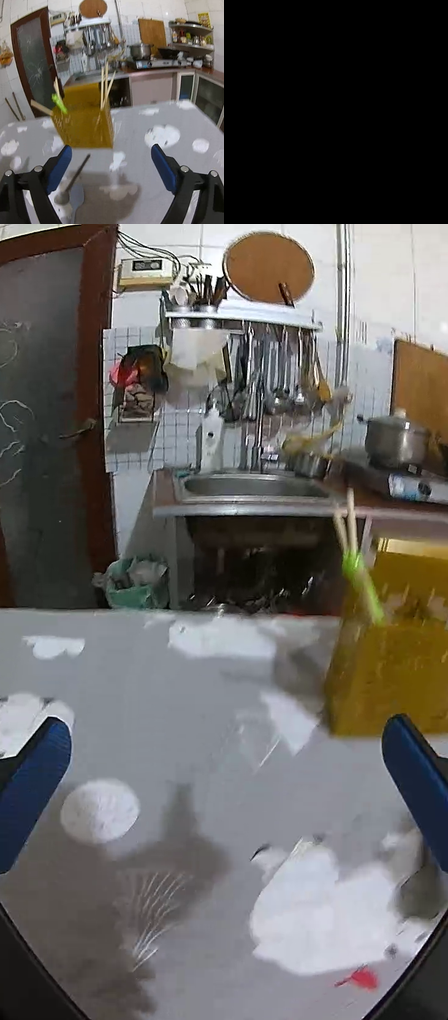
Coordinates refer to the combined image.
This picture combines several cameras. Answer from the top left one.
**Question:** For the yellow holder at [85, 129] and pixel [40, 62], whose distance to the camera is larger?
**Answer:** Pixel [40, 62].

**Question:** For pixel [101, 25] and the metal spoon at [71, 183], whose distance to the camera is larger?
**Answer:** Pixel [101, 25].

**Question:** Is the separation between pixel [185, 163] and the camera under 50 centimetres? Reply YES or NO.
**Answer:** YES.

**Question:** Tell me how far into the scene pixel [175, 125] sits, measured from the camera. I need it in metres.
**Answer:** Looks like 0.348 metres.

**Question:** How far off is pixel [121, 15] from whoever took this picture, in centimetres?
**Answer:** Roughly 115.1 centimetres.

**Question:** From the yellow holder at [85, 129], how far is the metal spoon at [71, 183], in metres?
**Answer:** Roughly 0.143 metres.

